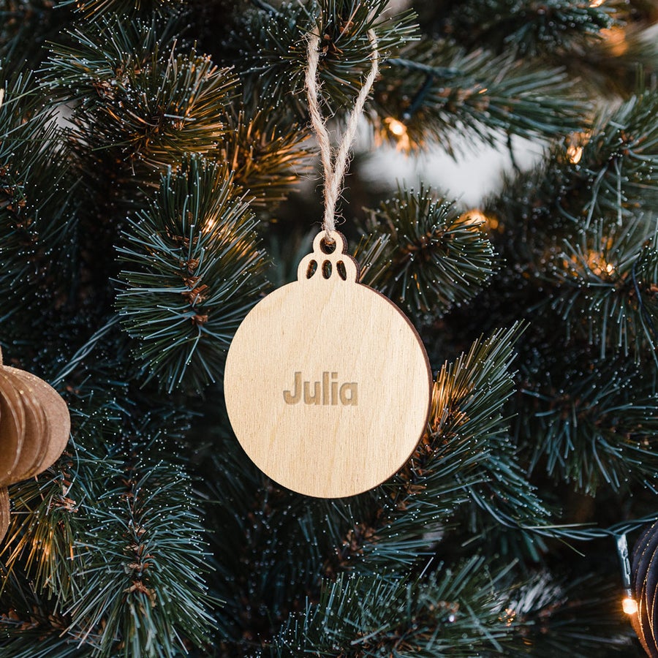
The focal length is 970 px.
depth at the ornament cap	14.8in
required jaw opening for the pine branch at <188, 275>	2.1in
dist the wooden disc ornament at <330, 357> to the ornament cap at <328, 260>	1.6in
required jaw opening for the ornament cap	0.8in
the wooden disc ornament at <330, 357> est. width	2.9in
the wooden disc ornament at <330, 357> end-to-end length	6.8in
